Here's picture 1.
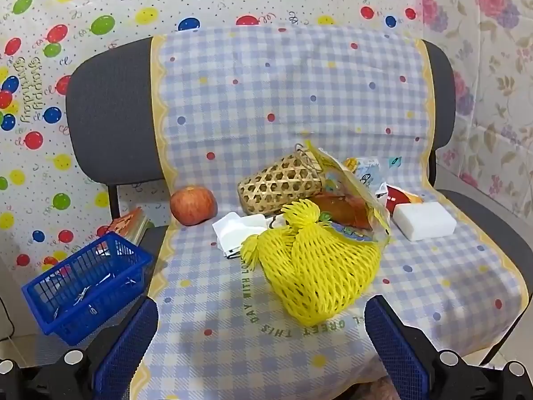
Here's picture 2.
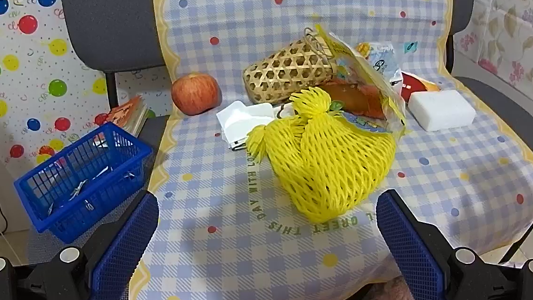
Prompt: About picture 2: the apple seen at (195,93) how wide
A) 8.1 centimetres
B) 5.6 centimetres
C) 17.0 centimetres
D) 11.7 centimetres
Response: A) 8.1 centimetres

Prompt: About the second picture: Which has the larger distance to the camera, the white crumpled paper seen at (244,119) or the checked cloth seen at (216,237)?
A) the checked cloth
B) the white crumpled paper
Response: B) the white crumpled paper

